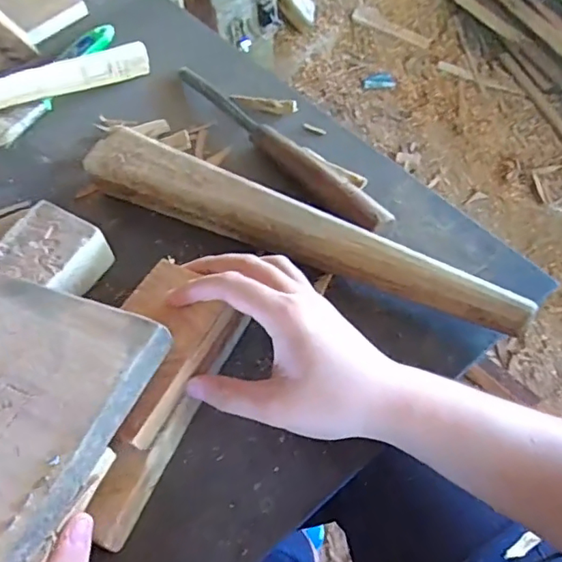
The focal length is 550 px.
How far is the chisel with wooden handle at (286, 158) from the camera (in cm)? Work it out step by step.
Edge pixels: (179, 69), (377, 227)
Physical size ≈ 22.9 cm
Size in pixels = sqrt((377 - 179)^2 + (227 - 69)^2) = 253 px
Distance = focal length * physical size / size in pixels = 550 * 22.9 / 253 = 49.8 cm
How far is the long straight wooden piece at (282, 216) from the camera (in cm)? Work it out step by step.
Edge pixels: (90, 150), (520, 333)
Physical size ≈ 35.9 cm
Size in pixels = sqrt((520 - 90)^2 + (333 - 150)^2) = 467 px
Distance = focal length * physical size / size in pixels = 550 * 35.9 / 467 = 42.3 cm
